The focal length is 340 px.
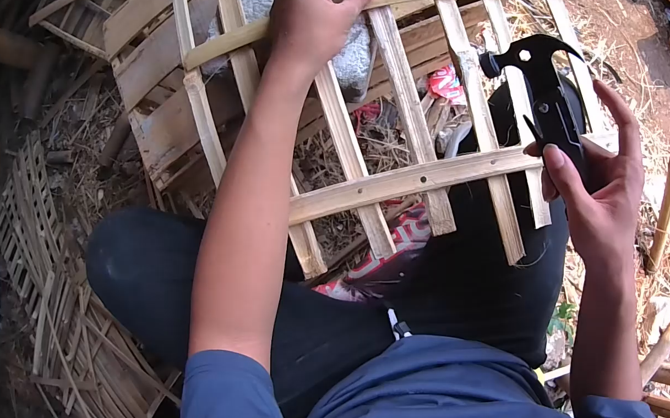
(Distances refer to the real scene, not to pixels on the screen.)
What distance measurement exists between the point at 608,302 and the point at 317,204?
28.4 cm

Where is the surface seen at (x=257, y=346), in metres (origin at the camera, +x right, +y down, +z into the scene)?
(-0.073, 0.117, 0.275)

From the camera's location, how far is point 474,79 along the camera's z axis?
29.8 centimetres

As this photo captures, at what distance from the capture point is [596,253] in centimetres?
19.9

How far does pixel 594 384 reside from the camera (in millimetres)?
238

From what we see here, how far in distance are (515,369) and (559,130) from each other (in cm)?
29.7

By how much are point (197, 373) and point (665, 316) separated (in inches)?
47.55

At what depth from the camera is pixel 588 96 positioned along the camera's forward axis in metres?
0.706

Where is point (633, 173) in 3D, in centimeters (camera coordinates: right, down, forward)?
(21.3, -3.2, 17.4)

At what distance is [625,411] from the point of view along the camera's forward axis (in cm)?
19.1

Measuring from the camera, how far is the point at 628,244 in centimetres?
18.7

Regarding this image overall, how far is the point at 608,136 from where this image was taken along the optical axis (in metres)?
0.707

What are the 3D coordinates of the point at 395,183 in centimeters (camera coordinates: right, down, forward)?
(5.6, -2.4, 31.4)

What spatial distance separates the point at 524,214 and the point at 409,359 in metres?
0.199

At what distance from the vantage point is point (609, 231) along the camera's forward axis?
186 mm

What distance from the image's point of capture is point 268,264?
0.936 feet
